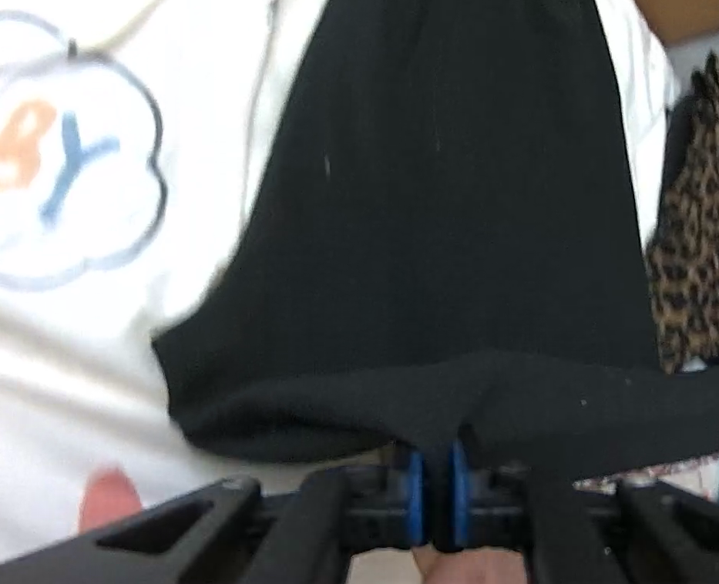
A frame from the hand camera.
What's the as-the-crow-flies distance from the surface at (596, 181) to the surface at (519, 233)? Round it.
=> 4 inches
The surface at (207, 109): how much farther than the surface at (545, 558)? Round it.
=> 8 inches
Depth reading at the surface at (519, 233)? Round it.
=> 14 inches
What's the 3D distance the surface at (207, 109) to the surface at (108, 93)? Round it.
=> 2 inches
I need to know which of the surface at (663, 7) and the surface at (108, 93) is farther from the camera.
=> the surface at (663, 7)
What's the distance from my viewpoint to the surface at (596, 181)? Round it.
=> 16 inches
